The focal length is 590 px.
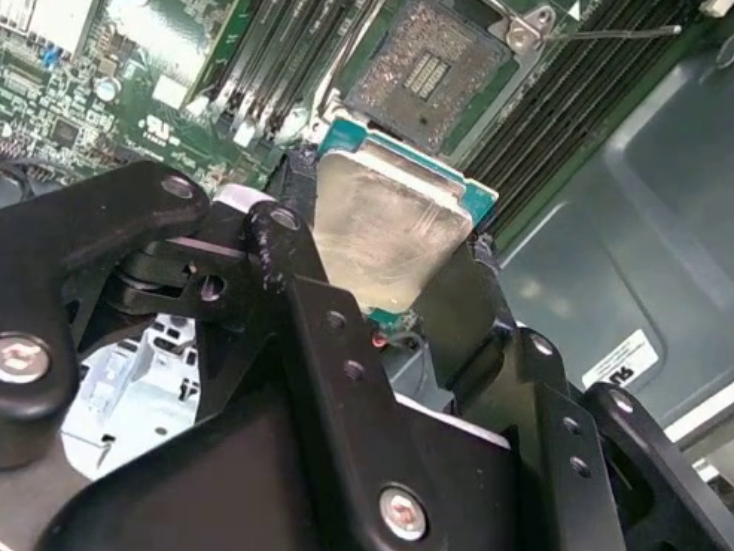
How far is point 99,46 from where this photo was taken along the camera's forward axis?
0.824 ft

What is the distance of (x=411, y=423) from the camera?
0.09m

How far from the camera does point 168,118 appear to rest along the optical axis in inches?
10.70

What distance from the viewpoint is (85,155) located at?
28.2cm

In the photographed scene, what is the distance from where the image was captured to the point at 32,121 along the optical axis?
27.1 centimetres

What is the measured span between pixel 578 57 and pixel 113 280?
0.23 metres

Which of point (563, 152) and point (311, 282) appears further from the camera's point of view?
point (563, 152)

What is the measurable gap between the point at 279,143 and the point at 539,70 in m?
0.12

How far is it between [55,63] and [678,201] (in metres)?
0.27

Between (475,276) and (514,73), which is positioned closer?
(475,276)

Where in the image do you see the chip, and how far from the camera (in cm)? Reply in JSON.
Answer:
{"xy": [387, 222], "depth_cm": 14.7}

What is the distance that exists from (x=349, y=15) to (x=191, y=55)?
0.07 metres

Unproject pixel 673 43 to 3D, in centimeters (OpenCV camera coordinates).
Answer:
(13.2, -10.0, 25.6)

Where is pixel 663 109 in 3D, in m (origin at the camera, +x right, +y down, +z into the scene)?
(0.132, -0.074, 0.266)

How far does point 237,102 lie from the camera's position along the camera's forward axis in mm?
262

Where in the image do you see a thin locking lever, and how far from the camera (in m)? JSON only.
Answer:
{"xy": [627, 34], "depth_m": 0.252}

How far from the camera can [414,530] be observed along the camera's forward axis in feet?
0.20

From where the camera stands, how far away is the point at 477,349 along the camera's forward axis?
0.13 meters
